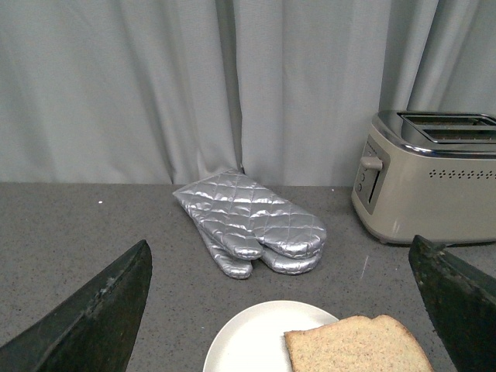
Which side edge of the image, left or right, would the bread at [359, 342] reach if pushed sideways along the longest route out?
Left
The toaster at [426, 178] would linger in the frame longest under a pan in which direction, right or left?
Right
Seen from the camera, to align the gripper with the bread at [359, 342], should I move the bread at [359, 342] left or right?
Left
If an object at the centre and the toaster at [426, 178] were listed from right to left, would the toaster at [426, 178] be listed after or before the centre object?
Before
